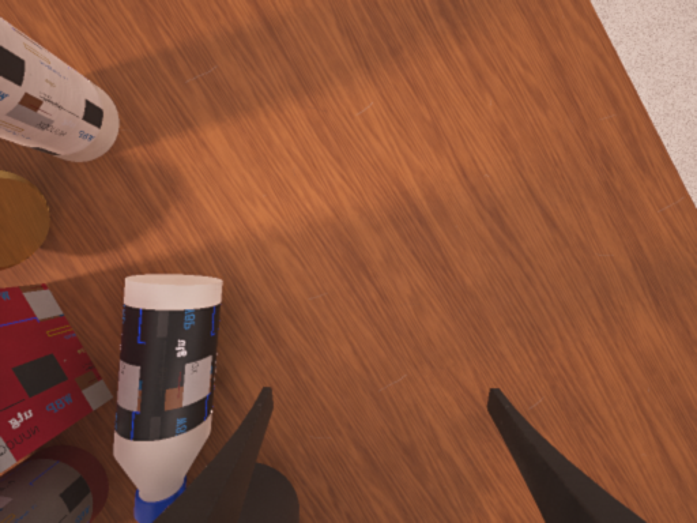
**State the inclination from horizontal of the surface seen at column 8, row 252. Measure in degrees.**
Roughly 90°.

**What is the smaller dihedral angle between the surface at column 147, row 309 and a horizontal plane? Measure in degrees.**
Roughly 3°.

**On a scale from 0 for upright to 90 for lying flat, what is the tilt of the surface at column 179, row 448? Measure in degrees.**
Roughly 47°.

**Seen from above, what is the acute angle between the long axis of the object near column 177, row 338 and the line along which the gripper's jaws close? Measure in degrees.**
Roughly 84°.

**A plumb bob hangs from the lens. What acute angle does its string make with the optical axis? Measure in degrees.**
Roughly 4°.

